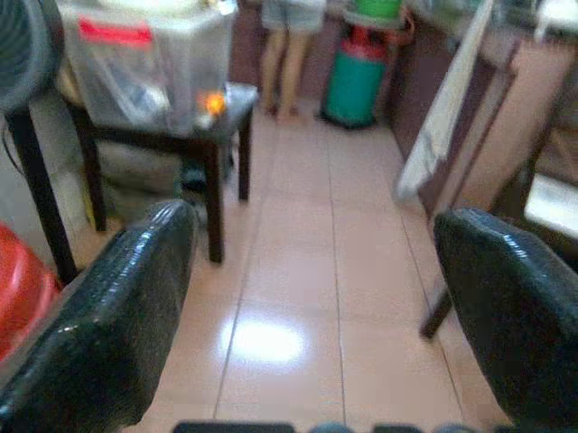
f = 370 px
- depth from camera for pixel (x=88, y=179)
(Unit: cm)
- 106 centimeters
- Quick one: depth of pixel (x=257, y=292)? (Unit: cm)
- 110 centimeters
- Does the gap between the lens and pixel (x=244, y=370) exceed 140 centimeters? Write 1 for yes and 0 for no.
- 0
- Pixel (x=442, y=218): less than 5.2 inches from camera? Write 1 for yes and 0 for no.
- 1
